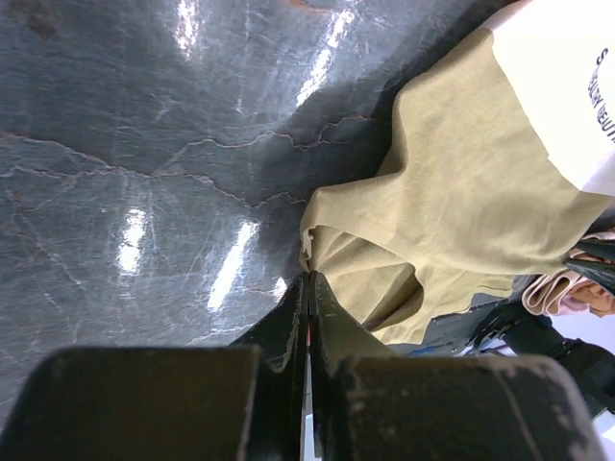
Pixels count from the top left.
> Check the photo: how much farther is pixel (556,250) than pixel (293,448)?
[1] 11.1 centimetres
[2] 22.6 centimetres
2
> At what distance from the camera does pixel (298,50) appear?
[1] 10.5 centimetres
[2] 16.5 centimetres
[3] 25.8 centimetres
1
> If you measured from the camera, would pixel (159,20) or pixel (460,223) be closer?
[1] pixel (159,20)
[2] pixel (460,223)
1
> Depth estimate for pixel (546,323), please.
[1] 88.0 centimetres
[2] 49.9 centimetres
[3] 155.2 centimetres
2
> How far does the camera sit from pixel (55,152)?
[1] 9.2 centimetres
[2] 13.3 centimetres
1
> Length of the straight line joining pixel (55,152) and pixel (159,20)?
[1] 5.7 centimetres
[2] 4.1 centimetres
2
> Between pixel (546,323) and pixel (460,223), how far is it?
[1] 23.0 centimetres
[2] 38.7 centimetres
2
